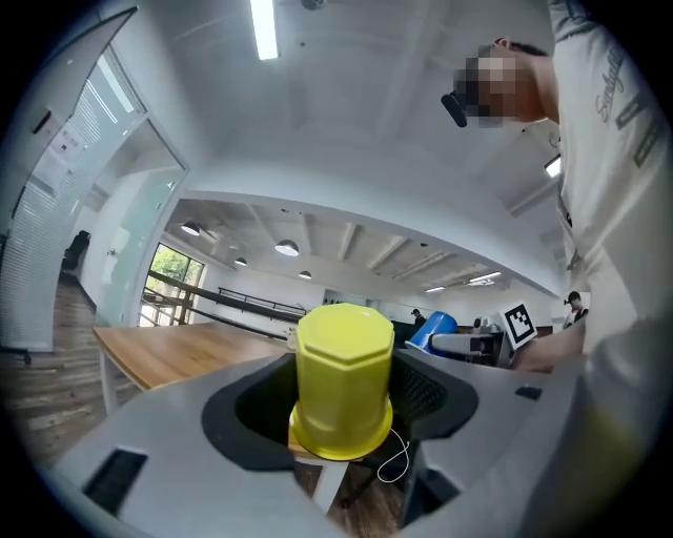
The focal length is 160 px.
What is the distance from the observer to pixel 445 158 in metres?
1.946

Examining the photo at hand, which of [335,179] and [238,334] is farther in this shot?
[335,179]

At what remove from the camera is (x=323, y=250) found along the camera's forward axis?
22.048 ft

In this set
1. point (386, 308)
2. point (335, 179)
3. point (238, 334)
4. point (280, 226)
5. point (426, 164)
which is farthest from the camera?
point (386, 308)

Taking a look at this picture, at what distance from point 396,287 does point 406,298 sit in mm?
717

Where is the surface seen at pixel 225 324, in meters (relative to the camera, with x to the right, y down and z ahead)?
(-1.006, 0.472, 1.193)

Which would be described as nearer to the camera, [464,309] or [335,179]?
[335,179]

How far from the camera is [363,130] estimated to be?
6.711 ft

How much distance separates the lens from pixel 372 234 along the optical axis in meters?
4.901

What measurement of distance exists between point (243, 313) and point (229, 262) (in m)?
2.439

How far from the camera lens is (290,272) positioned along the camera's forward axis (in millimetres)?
7129

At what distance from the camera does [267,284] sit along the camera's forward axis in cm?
705.3

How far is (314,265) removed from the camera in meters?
7.309

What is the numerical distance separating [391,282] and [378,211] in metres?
6.152

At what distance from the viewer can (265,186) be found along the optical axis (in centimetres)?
167.3

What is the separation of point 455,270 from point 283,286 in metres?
7.140

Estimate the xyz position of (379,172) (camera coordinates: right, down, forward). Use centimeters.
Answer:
(53.3, -131.1, 187.4)

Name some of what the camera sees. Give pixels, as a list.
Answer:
- yellow cup (343,380)
